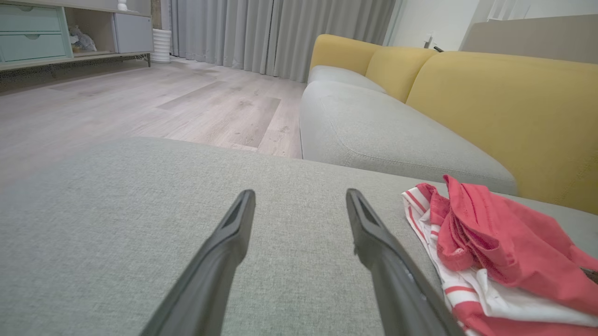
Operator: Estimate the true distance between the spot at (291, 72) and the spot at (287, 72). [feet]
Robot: 0.2 feet.
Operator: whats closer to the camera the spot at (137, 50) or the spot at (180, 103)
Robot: The spot at (180, 103).
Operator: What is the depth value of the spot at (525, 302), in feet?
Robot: 0.5 feet.
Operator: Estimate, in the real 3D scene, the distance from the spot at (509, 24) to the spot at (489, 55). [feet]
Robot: 1.5 feet.
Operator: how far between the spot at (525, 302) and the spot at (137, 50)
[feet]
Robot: 9.5 feet.
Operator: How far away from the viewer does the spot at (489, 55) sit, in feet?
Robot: 3.1 feet.
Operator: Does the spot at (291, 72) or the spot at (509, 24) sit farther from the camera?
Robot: The spot at (291, 72).
